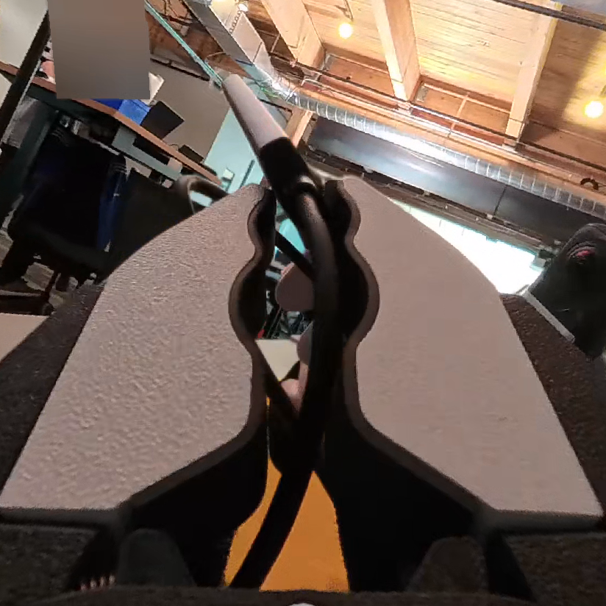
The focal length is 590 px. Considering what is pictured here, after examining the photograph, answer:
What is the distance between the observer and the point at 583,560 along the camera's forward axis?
63mm

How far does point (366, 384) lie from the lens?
0.08 metres

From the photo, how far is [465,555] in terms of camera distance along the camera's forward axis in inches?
2.47

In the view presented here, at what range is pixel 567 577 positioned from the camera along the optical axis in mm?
62

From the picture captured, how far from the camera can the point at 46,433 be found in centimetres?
7.4

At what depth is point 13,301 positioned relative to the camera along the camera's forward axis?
311.3cm

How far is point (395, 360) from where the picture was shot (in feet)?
0.27

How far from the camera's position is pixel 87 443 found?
73 millimetres

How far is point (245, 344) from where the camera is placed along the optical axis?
0.09 metres
